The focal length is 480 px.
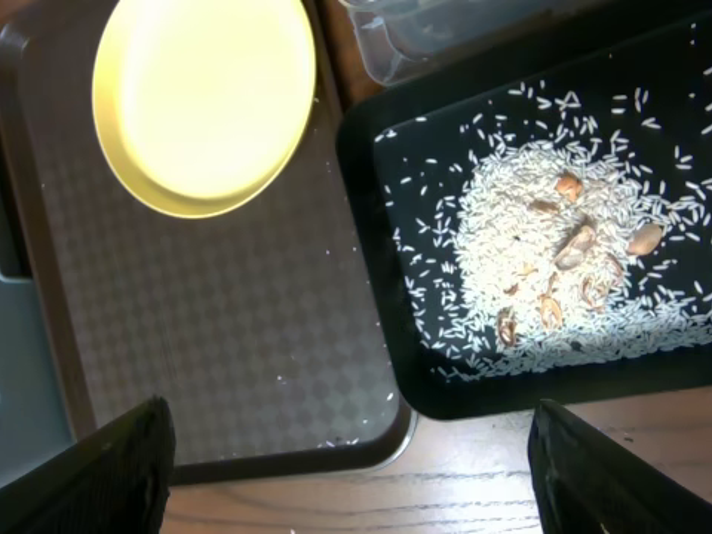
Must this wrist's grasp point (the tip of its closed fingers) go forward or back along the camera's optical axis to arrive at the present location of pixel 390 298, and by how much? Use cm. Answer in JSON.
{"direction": "forward", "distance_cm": 21.4}

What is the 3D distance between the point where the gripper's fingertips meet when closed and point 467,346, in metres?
0.216

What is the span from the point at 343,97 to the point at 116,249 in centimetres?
22.2

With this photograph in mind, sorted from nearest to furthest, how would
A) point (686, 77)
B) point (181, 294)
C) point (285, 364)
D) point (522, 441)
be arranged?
point (686, 77)
point (522, 441)
point (285, 364)
point (181, 294)

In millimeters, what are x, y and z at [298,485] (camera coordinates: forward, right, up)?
(349, -42, -159)

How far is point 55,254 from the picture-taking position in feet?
1.332

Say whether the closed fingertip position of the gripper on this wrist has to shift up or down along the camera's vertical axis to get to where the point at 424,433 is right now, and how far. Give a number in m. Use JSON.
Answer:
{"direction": "down", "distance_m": 0.074}

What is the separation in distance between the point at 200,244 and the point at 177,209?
30 millimetres

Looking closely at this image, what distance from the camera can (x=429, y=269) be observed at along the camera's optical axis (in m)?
0.304

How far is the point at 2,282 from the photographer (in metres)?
0.392

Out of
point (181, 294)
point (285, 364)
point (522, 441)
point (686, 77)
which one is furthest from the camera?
point (181, 294)

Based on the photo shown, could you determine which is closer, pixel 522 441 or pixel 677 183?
pixel 677 183

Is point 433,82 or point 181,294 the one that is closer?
point 433,82

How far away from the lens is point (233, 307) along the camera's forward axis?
0.352 m

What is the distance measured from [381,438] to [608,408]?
139mm

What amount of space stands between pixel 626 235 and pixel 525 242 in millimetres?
52

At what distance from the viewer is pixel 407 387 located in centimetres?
29.7

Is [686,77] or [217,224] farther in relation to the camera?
[217,224]

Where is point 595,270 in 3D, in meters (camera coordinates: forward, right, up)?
(0.269, 0.133, -0.002)

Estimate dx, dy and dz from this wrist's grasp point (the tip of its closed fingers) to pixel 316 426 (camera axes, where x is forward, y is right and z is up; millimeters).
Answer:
(242, -25, -77)

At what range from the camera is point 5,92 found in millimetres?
411

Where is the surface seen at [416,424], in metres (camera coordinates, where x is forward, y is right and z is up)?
(0.309, 0.038, -0.101)

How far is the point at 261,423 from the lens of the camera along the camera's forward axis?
0.352 m

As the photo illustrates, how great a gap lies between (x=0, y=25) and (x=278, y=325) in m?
0.371

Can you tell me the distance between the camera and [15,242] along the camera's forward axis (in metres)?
0.411

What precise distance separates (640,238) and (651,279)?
0.023 metres

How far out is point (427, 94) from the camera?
287 millimetres
